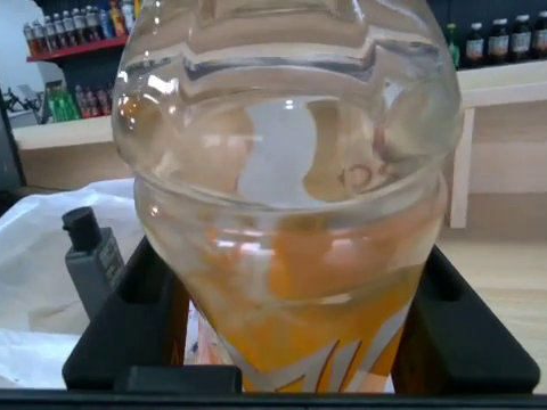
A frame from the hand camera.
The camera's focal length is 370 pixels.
the surface at (16,359)/the surface at (466,227) farther from lens: the surface at (466,227)
estimated depth of the surface at (50,213): 0.432 metres
the surface at (80,270) depth estimate: 0.379 metres
depth to the surface at (40,355): 0.335 metres
camera-to-surface at (544,160) distance: 0.541 metres
sensor-to-surface at (87,128) distance: 0.626 metres
